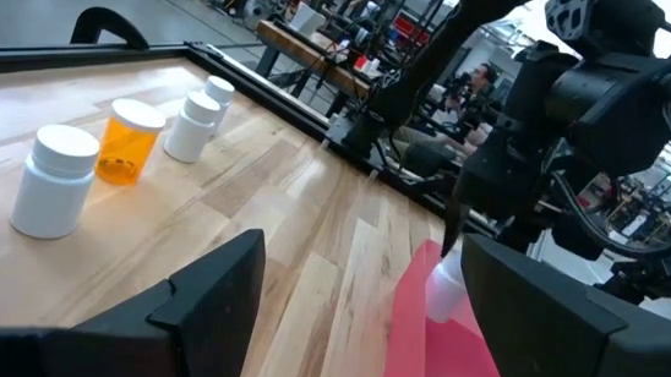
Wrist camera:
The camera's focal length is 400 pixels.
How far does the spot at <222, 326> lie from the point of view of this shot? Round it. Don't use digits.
Three inches
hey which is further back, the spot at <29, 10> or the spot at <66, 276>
The spot at <29, 10>
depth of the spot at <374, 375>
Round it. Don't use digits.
Thirteen inches
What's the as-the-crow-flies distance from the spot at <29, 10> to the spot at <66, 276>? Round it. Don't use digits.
One hundred twenty-five inches
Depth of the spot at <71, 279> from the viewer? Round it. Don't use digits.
Ten inches
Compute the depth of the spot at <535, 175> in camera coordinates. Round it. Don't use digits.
Thirteen inches
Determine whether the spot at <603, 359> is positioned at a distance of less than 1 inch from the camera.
No
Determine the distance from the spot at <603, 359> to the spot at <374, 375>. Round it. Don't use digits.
Twelve inches
